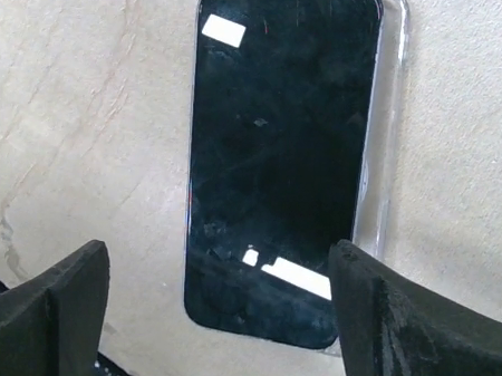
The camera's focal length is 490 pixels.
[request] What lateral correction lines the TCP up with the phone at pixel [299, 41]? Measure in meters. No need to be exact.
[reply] right by 0.03m
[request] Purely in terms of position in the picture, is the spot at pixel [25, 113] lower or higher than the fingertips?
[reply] higher
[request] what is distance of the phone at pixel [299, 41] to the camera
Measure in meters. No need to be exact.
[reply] 0.18m
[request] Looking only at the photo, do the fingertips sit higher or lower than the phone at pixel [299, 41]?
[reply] lower
